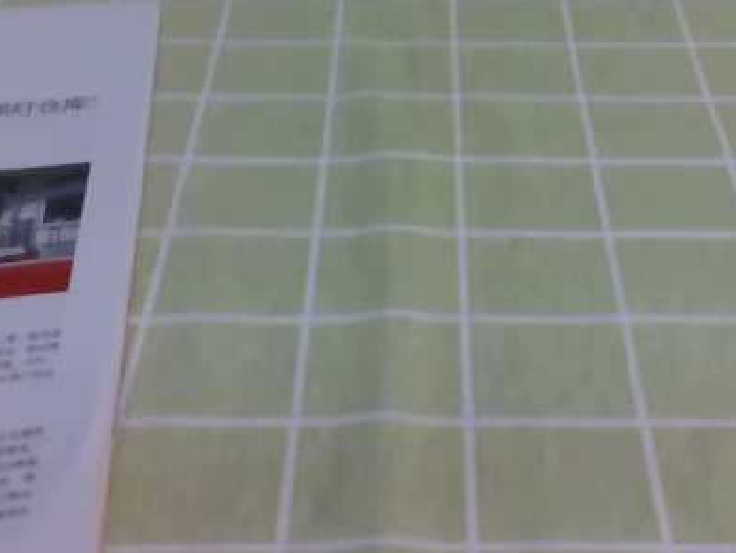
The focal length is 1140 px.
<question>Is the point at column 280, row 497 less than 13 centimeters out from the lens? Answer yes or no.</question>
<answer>No</answer>
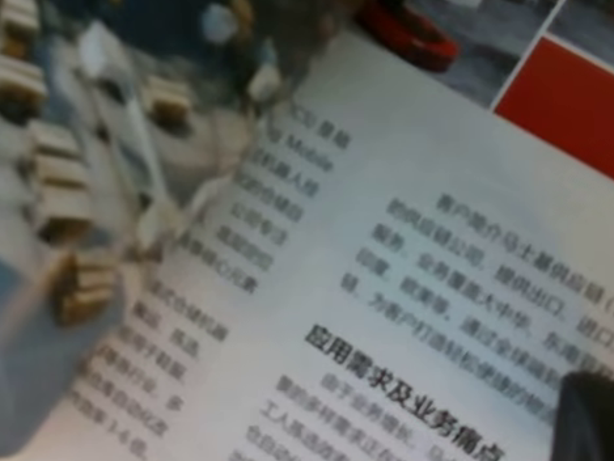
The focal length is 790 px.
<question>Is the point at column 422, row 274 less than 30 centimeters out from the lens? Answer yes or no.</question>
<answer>Yes</answer>
